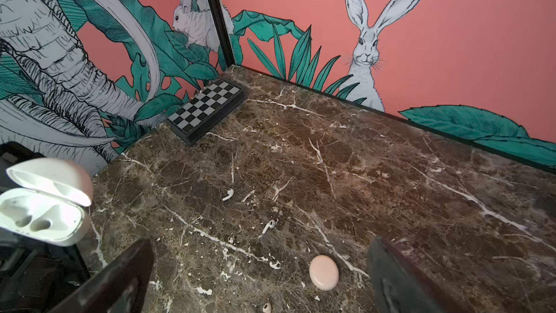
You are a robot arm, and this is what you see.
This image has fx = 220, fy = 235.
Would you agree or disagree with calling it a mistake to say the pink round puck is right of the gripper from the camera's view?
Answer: Disagree.
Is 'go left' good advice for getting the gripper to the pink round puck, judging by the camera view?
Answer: No.
